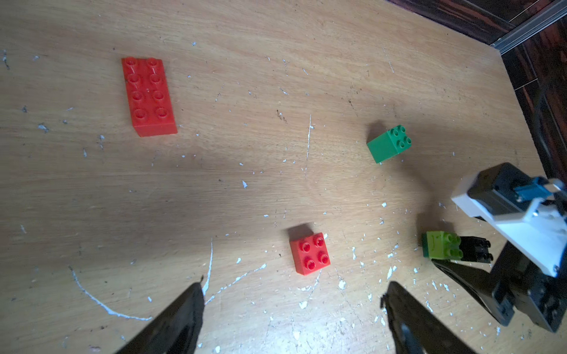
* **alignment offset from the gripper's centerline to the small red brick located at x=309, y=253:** right: 2.0 cm, down: 6.5 cm
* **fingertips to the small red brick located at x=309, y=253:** 10.9 cm
